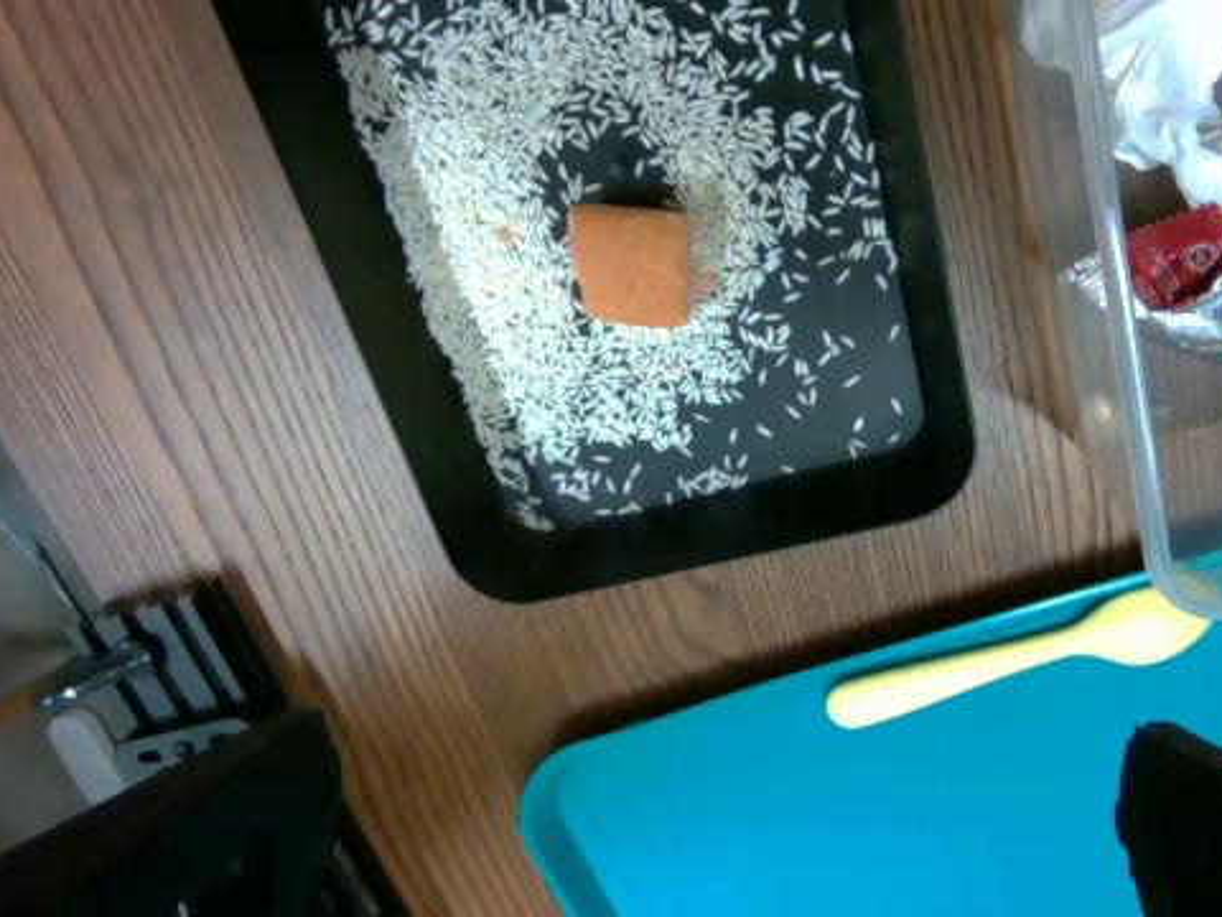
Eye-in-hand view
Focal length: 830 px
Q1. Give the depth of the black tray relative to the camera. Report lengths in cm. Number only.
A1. 31.5

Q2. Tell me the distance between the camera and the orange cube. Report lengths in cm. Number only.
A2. 26.4

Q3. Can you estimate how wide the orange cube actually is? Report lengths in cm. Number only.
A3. 3.7

